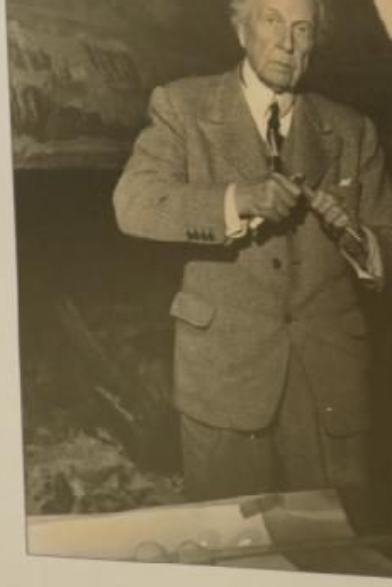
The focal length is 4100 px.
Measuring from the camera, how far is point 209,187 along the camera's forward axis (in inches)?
165

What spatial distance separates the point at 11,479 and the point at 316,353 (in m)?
0.46

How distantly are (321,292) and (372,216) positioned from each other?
0.41ft

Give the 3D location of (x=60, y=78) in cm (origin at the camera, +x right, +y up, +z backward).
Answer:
(-14, 22, -412)

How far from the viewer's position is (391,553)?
403 cm

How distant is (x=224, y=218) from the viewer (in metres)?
4.19

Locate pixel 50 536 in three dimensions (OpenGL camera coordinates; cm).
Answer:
(-14, -23, -383)

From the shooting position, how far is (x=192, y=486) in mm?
3985

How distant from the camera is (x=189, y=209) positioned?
417 centimetres

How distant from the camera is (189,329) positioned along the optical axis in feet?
13.5

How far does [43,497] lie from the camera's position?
3851mm

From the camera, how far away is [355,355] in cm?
419

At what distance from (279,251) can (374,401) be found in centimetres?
18

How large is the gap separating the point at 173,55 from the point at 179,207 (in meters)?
0.20

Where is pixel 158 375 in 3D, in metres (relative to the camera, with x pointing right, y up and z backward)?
(-0.04, -0.08, -4.05)

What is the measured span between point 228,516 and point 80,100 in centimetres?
46

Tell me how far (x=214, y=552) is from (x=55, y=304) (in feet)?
0.95

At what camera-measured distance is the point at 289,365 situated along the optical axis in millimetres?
4152
